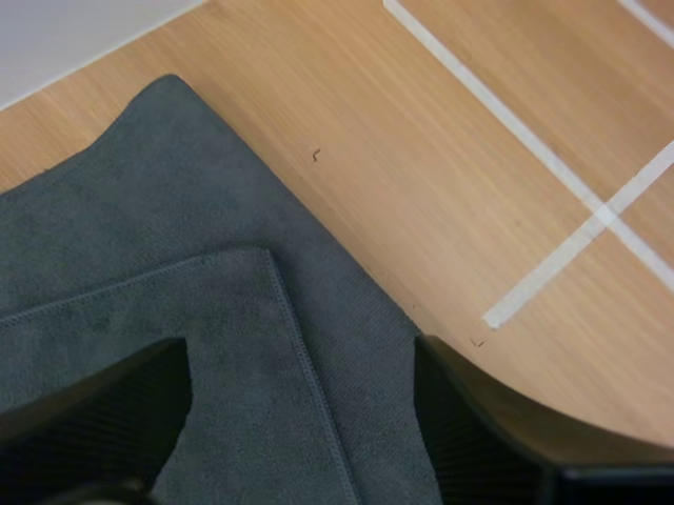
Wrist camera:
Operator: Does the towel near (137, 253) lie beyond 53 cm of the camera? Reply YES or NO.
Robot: NO
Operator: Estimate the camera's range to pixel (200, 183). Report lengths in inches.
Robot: Pixel (200, 183) sits about 10.0 in away.
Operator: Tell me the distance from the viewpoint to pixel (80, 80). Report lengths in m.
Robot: It's roughly 0.272 m from the lens.
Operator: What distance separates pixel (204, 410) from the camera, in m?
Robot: Depth: 0.219 m.
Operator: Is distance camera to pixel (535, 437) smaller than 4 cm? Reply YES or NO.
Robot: NO
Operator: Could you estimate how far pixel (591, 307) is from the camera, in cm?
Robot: Estimated at 25.8 cm.
